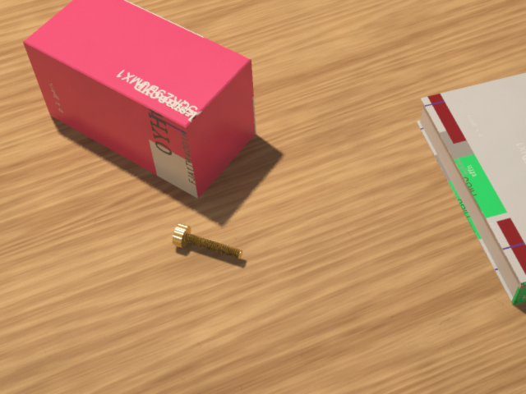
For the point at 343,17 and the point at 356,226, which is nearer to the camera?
the point at 356,226

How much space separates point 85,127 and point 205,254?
0.13 metres

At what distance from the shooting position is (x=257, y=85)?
0.59 meters

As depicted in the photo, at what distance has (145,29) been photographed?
0.52 m

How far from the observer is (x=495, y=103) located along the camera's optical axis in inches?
21.13

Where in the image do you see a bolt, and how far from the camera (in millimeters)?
(186,236), 502 millimeters

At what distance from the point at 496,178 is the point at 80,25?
0.911 ft

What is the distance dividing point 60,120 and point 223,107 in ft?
0.45

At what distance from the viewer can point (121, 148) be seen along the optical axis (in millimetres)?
544

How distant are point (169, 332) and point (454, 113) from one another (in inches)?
9.04

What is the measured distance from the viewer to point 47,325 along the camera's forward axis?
0.48 metres

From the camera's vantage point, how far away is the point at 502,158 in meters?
0.51

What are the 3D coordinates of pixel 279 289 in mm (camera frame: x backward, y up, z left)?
(-489, -55, -10)

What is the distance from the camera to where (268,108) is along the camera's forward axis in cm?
57.3

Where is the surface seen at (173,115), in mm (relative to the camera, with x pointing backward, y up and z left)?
(-477, 48, 52)

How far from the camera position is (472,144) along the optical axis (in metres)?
0.52

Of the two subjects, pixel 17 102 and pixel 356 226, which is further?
pixel 17 102

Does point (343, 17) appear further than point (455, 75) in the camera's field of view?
Yes
